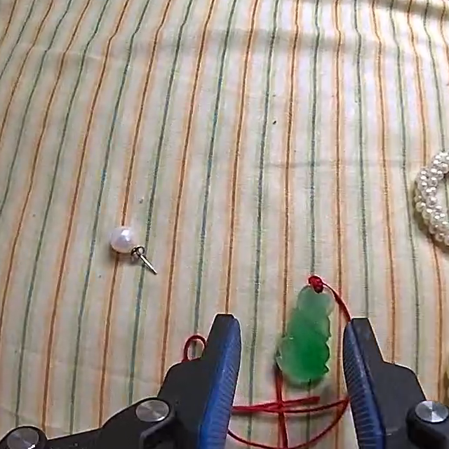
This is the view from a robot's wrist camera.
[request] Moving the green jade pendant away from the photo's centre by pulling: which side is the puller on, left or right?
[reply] right
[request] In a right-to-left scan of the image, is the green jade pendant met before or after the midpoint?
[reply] before
